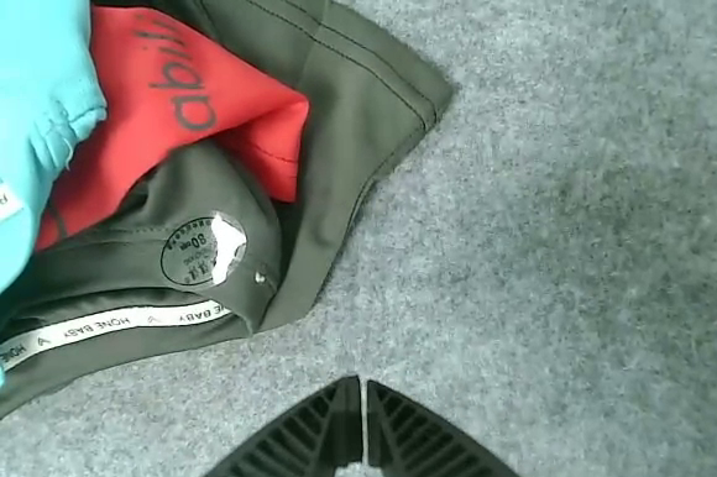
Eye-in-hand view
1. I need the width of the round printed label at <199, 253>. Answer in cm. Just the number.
2.3
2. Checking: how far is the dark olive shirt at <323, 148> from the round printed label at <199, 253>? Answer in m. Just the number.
0.063
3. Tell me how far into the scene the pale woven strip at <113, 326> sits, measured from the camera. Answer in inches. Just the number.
8.1
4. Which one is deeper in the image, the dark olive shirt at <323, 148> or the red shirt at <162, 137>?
dark olive shirt
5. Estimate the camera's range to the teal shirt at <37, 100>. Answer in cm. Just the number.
15.5
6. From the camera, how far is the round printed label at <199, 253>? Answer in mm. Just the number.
198
